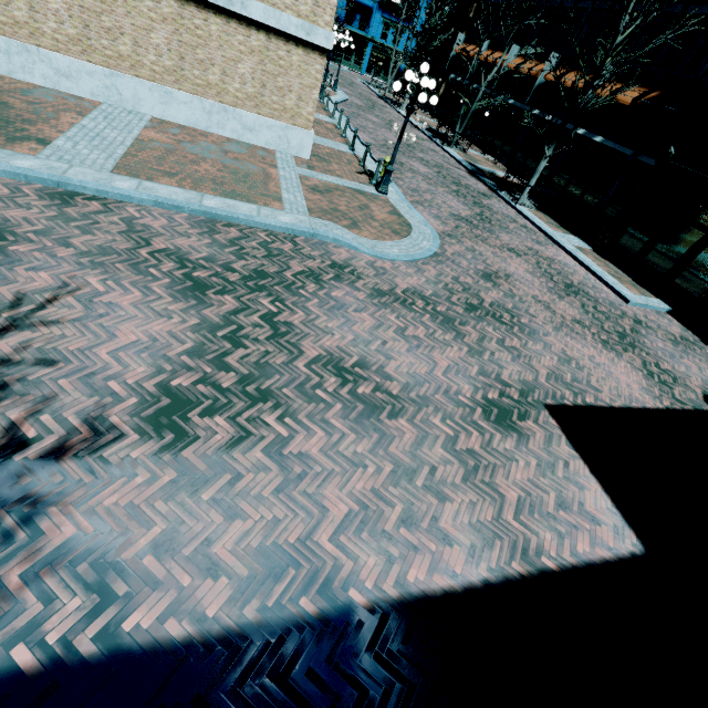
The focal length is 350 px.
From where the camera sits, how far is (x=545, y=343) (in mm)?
8383

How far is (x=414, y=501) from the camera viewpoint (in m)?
4.32

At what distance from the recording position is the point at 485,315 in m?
8.45

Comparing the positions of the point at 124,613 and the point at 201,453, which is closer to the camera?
the point at 124,613

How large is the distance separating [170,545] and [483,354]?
20.1 feet

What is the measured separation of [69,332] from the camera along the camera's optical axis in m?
4.55

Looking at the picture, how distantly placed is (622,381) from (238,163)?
11626 mm

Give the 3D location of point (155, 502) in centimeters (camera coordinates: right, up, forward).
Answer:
(-194, -145, 345)

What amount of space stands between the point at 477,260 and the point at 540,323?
9.82 feet

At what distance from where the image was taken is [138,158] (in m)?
8.54

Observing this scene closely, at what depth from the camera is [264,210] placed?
855 cm

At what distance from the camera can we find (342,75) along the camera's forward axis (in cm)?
4025

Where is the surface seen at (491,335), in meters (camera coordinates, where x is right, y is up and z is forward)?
(3.05, 0.40, 7.85)

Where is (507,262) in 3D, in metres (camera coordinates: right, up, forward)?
(5.04, 3.01, 11.66)

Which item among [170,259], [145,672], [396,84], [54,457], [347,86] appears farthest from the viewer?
[347,86]

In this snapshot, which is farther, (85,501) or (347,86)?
(347,86)

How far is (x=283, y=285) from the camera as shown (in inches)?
267

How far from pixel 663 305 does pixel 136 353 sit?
16.7 m

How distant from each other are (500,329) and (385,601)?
6.41 metres

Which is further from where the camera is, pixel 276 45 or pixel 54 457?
pixel 276 45

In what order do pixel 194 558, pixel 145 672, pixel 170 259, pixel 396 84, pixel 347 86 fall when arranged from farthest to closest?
1. pixel 347 86
2. pixel 396 84
3. pixel 170 259
4. pixel 194 558
5. pixel 145 672

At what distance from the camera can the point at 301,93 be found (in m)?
11.4

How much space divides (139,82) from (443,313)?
11.1 meters
